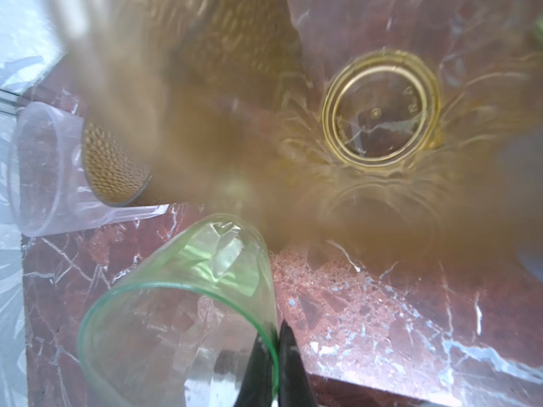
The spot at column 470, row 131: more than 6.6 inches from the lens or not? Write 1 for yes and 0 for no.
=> 0
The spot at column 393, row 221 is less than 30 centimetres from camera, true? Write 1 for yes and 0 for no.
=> 1
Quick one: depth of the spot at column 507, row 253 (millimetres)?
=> 114 millimetres
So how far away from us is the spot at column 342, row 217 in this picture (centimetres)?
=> 15.0 centimetres
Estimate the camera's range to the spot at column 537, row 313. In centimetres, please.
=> 10.9 centimetres
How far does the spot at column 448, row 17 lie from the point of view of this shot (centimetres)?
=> 12.7 centimetres
